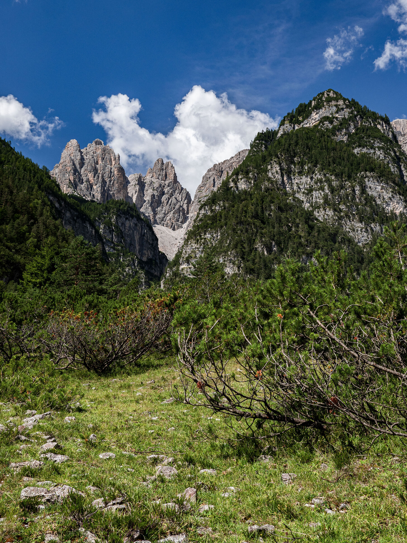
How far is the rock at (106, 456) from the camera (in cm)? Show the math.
Edge pixels: (98, 456), (115, 454)
Real size: about 16.8 cm
Size in the image = sqrt((115 - 98)^2 + (456 - 454)^2) = 17 px
Focal length: about 630 px
Distance from the camera = focal length * real size / size in the image = 630 * 16.8 / 17 = 622.6 cm
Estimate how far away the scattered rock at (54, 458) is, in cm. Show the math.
Edge pixels: (40, 455), (68, 460)
Real size: about 26.6 cm
Size in the image = sqrt((68 - 40)^2 + (460 - 455)^2) = 28 px
Distance from the camera = focal length * real size / size in the image = 630 * 26.6 / 28 = 598.5 cm
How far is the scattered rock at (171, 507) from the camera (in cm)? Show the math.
Edge pixels: (162, 505), (178, 507)
Real size: about 12.7 cm
Size in the image = sqrt((178 - 162)^2 + (507 - 505)^2) = 16 px
Distance from the camera = focal length * real size / size in the image = 630 * 12.7 / 16 = 500.1 cm
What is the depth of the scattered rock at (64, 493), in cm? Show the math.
Edge pixels: (49, 501), (83, 493)
Real size: about 27.2 cm
Size in the image = sqrt((83 - 49)^2 + (501 - 493)^2) = 35 px
Distance from the camera = focal length * real size / size in the image = 630 * 27.2 / 35 = 489.6 cm
